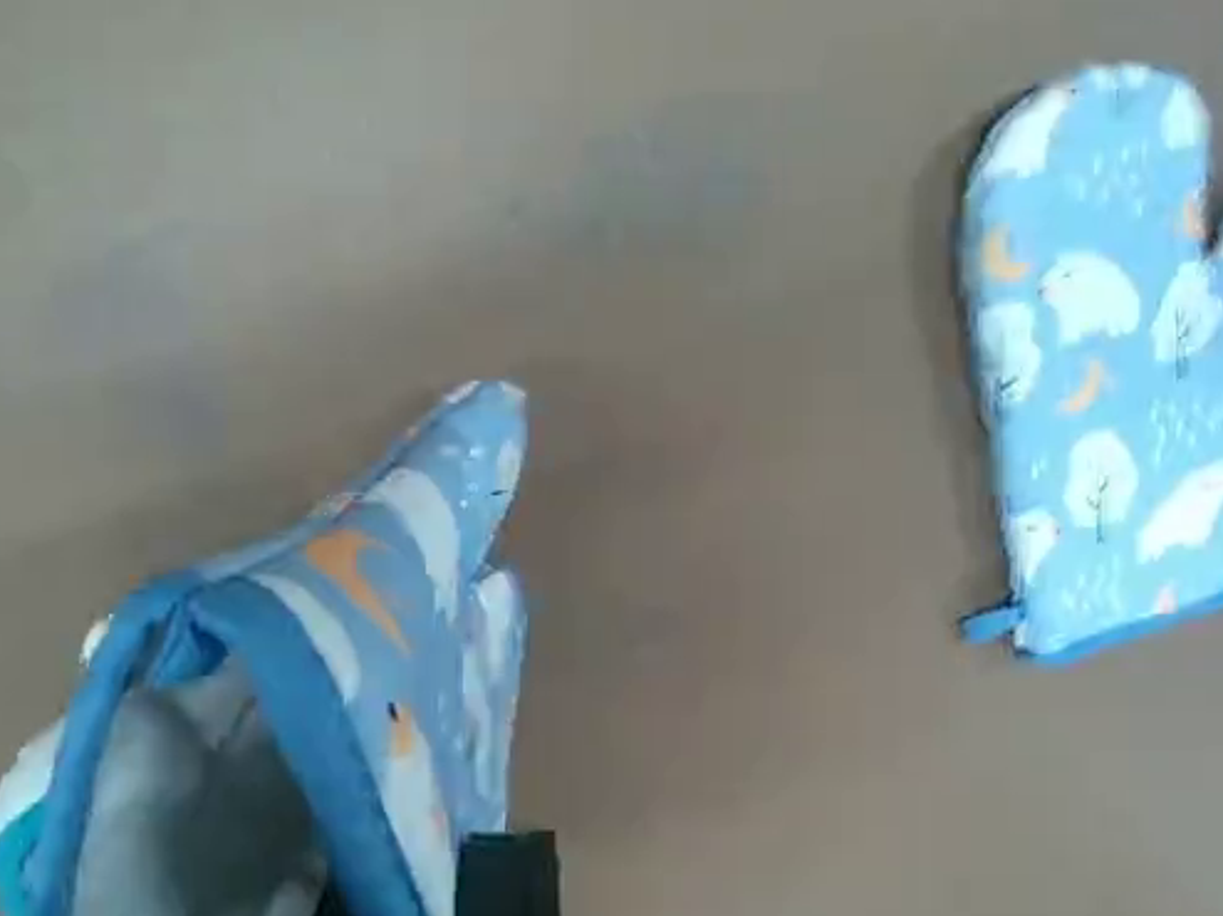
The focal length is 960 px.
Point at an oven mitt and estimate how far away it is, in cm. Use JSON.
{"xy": [1135, 337], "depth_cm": 41.6}
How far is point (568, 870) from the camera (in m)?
0.487
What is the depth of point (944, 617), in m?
0.471
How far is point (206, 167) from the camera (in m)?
0.348
